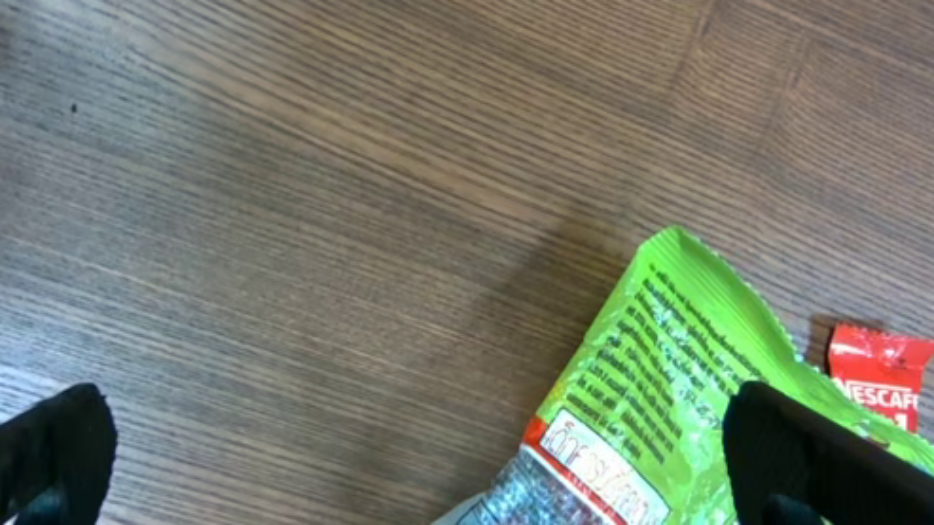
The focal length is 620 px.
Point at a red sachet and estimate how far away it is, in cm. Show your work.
Pixel: (878, 361)
Edges: (831, 361), (919, 385)
Apparent span = sqrt((919 - 831)^2 + (385 - 361)^2) = 91 px
True span ≈ 3.1 cm
Distance = focal length * true span / apparent span = 620 * 3.1 / 91 = 21.1 cm
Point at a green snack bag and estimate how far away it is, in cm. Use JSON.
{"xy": [616, 474], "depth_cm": 16.6}
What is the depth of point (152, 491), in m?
0.181
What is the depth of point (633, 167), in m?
0.198
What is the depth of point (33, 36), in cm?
17.5
